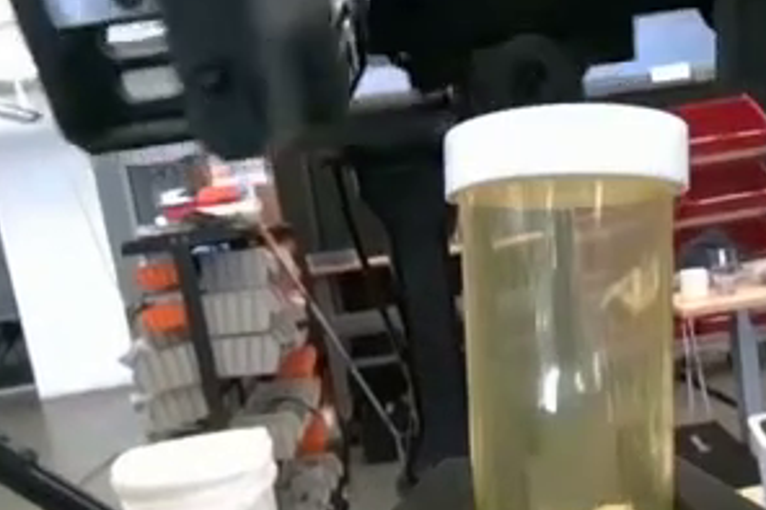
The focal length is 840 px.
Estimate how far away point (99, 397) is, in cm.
502.0
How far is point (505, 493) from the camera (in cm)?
9.0
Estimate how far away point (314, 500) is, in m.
2.915
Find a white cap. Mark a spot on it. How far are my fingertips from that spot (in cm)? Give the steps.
Where the fingertips would meet: pixel (557, 488), depth ≈ 10.9 cm
White cap: pixel (609, 138), depth ≈ 8.7 cm
Ahead = object depth − fingertip depth = 8.7 − 10.9 = -2.2 cm
Right of the fingertips ≈ 0.3 cm
Down from the fingertips ≈ -4.0 cm
Distance = √(ahead² + right² + down²) = √((-2.2)² + 0.3² + (-4.0)²) = 4.6 cm
